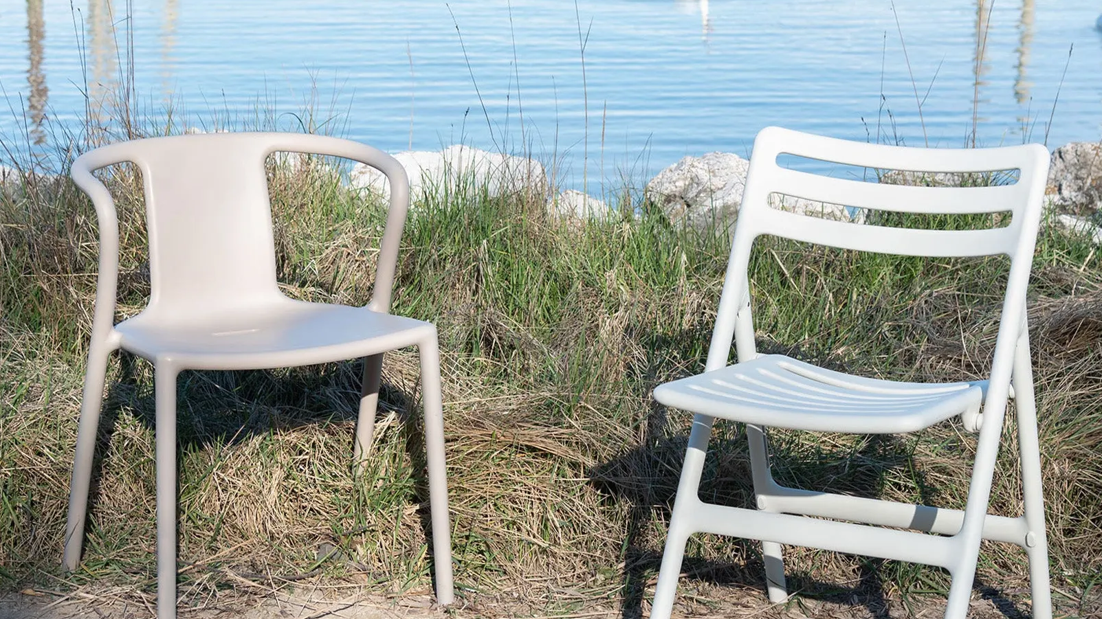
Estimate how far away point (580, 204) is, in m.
5.71
